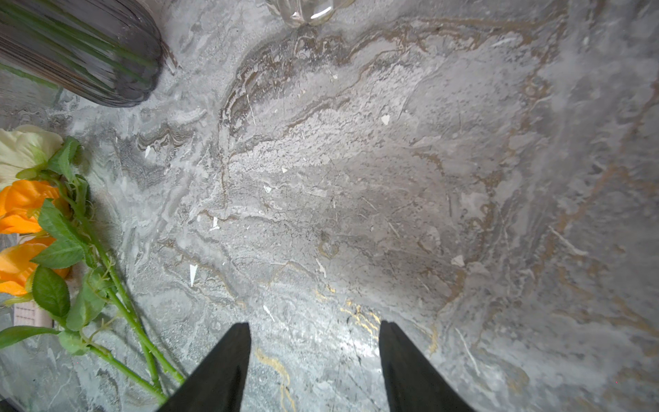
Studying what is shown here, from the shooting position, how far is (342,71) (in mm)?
159

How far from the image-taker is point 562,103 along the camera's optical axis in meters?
0.113

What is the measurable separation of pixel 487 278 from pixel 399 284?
45mm

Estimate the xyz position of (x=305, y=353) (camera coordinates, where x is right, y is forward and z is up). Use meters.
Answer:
(-0.008, 0.161, -0.098)

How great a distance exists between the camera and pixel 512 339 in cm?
11.6

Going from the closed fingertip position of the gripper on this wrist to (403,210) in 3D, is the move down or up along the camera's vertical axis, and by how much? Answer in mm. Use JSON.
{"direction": "up", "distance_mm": 47}

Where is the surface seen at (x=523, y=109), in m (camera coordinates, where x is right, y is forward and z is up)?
(0.107, 0.119, 0.045)

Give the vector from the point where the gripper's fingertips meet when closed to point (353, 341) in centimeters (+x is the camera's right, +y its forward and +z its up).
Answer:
(2.3, 5.3, -3.2)

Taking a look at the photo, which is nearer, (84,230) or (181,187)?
(181,187)

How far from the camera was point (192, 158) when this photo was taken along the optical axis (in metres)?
0.216

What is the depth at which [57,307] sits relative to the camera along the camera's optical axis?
10.30 inches

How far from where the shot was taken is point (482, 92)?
0.126 m

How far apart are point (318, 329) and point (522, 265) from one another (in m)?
0.123

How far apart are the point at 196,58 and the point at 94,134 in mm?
191

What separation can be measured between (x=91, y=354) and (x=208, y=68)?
0.335 m

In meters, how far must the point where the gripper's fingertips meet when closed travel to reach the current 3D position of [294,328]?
0.079

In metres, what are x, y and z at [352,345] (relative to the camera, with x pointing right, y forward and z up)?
(0.023, 0.148, -0.086)

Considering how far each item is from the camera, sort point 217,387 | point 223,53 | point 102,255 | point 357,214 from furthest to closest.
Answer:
point 102,255 > point 223,53 > point 357,214 > point 217,387

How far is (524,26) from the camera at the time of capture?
0.394 ft

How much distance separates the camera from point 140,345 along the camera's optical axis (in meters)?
0.236

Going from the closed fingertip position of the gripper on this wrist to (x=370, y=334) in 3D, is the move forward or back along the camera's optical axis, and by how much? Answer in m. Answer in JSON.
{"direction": "forward", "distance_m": 0.049}

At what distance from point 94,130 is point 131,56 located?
0.143 m

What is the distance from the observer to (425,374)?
0.065m

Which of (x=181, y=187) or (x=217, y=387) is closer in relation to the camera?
(x=217, y=387)

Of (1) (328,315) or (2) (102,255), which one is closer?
(1) (328,315)

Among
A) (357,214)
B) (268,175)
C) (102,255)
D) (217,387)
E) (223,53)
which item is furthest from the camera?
(102,255)

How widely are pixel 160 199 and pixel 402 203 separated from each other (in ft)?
0.751
